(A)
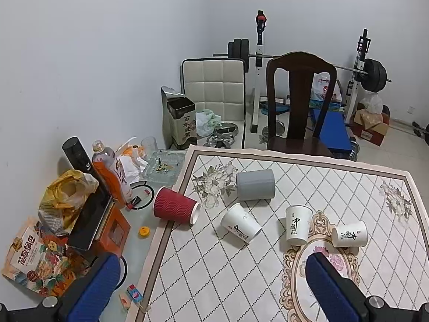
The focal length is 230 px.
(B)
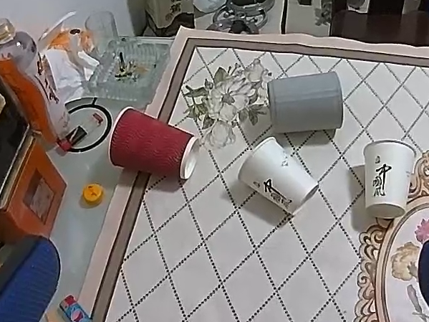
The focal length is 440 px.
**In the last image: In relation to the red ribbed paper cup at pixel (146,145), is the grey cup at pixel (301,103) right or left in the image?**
Right.

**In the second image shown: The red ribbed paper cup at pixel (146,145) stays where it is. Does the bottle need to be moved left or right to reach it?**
Right.

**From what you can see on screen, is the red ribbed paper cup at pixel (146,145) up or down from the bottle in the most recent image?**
Down.

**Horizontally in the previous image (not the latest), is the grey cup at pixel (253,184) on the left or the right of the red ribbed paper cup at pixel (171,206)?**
Right.

